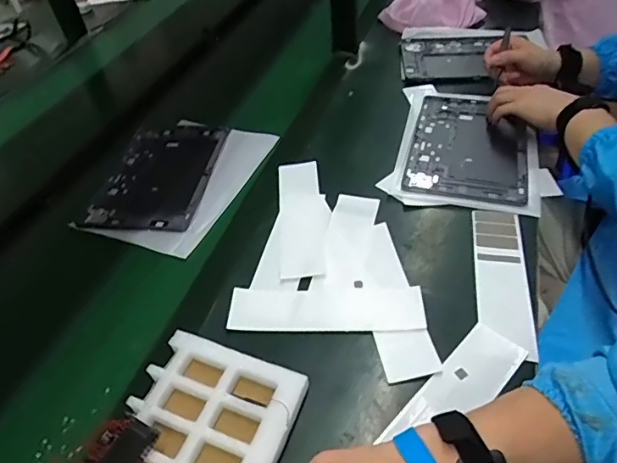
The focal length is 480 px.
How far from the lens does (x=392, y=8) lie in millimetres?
1008

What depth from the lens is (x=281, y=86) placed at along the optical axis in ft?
2.89

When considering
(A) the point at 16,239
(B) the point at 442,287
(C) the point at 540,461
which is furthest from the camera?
(A) the point at 16,239

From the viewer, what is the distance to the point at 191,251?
0.62 m

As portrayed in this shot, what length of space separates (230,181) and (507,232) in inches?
15.37

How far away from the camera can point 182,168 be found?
75.1 centimetres

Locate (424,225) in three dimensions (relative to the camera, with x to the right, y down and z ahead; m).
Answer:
(0.150, -0.007, 0.621)

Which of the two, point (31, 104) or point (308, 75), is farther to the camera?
point (31, 104)

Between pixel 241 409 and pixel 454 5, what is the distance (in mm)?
886

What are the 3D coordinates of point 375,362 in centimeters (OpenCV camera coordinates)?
(7.0, 13.5, 49.5)

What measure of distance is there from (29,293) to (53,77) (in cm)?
69.9

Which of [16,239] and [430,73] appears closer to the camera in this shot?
[16,239]

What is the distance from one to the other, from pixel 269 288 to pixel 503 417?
0.935 ft

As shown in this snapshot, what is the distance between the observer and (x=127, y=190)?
72.4cm

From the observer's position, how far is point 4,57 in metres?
1.09

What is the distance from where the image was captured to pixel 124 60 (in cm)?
185.2

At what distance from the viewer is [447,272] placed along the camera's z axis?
56.6cm

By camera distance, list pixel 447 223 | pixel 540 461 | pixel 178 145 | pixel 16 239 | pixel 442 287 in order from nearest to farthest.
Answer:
pixel 540 461 → pixel 442 287 → pixel 447 223 → pixel 16 239 → pixel 178 145

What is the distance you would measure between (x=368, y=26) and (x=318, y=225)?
0.55 meters

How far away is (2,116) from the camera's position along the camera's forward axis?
3.560ft

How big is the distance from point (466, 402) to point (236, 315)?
255 mm

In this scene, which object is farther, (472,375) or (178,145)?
(178,145)

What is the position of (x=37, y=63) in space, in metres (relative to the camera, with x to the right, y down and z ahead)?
(-0.648, -0.403, 1.148)
